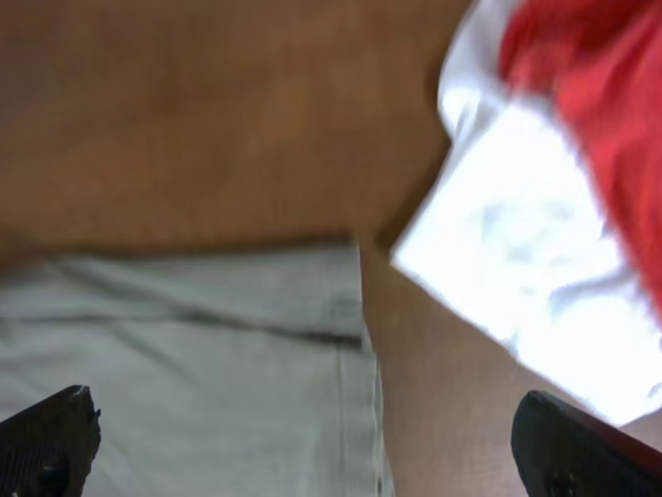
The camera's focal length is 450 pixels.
Please report the left/right offset of the cloth at [215, 344] from the gripper. [centimetres] Number only. Positive means right.
Answer:
-5.1
tool tip to the white garment at [509, 249], distance please
[centimetres] Number only.
Answer:
16.6
Going 9.4 cm along the direction the fingers point: short of the cloth at [215, 344] still?
Answer:
Yes.
